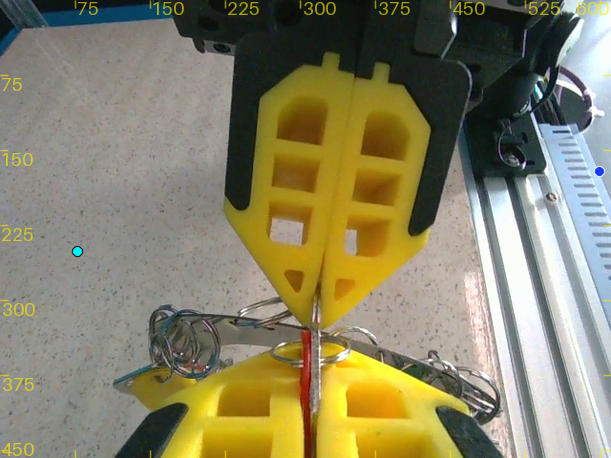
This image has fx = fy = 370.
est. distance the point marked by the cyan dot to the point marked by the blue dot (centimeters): 54.2
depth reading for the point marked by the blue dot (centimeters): 37.0
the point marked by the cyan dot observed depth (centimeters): 38.8
